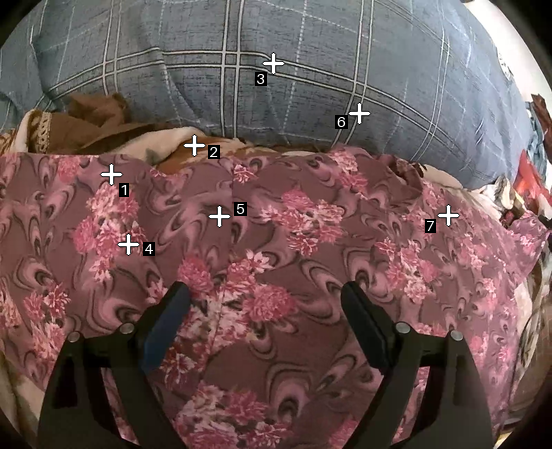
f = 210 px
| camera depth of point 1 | 4.8 inches |
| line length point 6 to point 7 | 6.8 inches |
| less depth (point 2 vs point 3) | Point 3 |
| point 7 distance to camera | 7.8 inches |
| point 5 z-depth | 5.6 inches |
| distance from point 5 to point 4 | 2.5 inches |
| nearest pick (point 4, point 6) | Point 4 |
